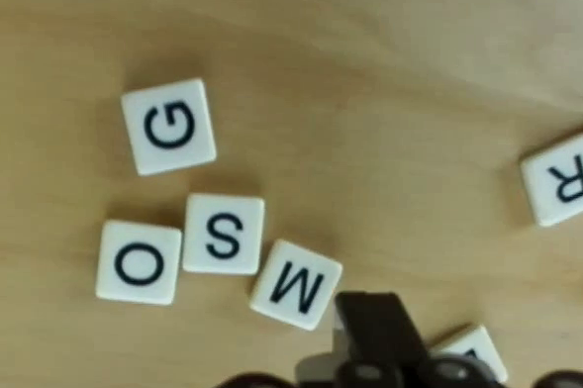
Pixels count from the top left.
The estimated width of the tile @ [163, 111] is 19 mm.
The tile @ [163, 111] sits 163 mm from the camera.
